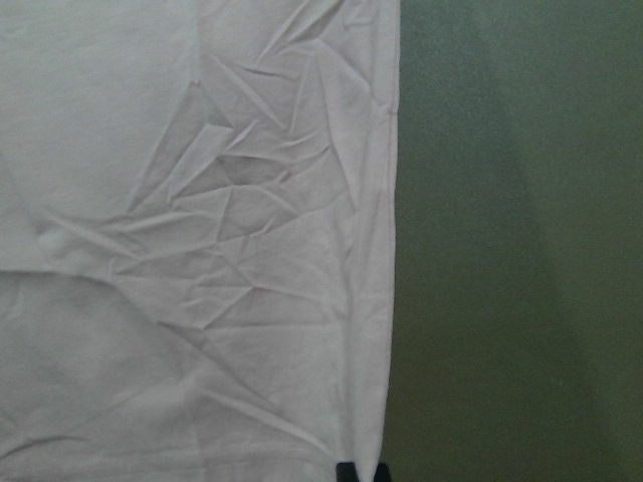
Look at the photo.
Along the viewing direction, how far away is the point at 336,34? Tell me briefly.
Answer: About 22.8 cm from the camera.
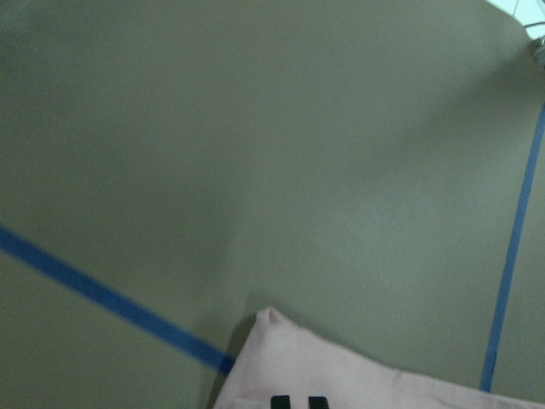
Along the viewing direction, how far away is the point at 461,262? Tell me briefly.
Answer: About 31.0 cm from the camera.
